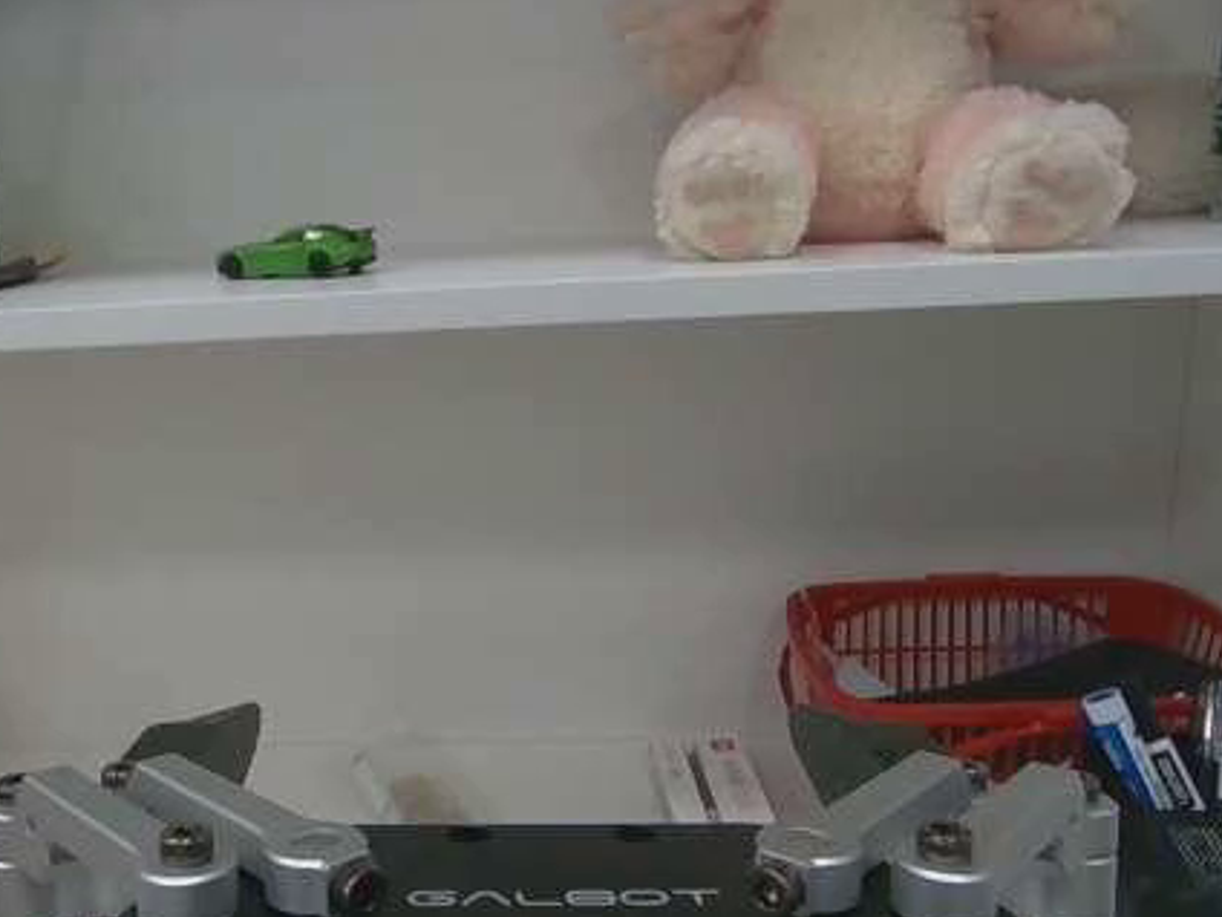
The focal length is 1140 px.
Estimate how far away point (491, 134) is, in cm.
68.9
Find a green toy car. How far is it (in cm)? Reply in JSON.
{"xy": [298, 255], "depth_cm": 54.5}
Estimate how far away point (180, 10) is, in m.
0.684
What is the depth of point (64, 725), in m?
0.821
